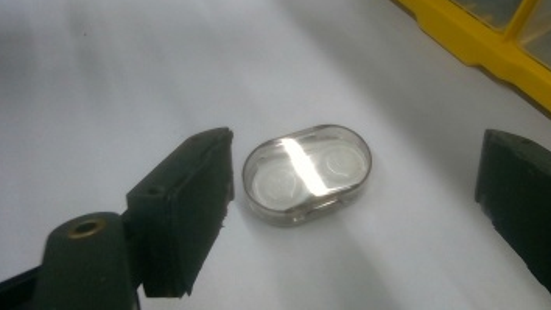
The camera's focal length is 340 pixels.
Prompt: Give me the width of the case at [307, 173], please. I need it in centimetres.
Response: 4.2 centimetres

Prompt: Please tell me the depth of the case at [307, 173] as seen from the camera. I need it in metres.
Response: 0.158 metres

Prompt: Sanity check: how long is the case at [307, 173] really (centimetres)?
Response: 6.1 centimetres

